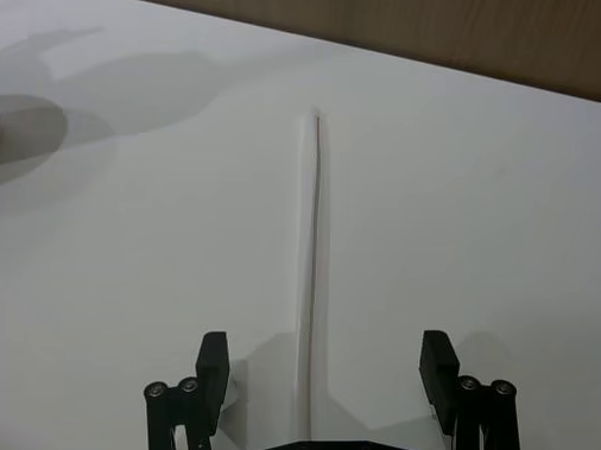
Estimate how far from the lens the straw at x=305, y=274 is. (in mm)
221 mm.
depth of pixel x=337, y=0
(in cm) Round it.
34 cm.
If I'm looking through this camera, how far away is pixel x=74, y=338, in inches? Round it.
8 in.
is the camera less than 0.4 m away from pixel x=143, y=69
Yes.
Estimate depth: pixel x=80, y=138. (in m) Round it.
0.28 m.
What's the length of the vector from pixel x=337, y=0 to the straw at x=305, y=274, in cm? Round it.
22 cm.
